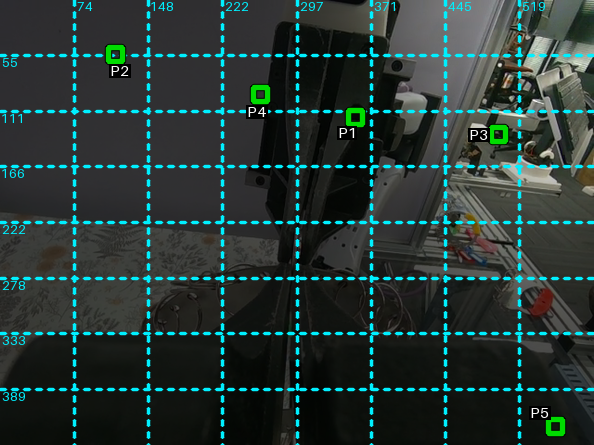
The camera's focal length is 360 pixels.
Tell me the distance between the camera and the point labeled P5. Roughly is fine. Estimated at 29 mm.
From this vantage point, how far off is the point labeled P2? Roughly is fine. It's about 670 mm away.
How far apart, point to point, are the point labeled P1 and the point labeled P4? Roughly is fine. approx 578 mm
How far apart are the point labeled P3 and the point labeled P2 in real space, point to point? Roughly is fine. roughly 1151 mm
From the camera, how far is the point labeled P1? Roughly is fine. It's about 180 mm away.
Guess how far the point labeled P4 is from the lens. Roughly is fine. 709 mm, roughly.
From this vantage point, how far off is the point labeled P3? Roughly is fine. Depth: 1206 mm.
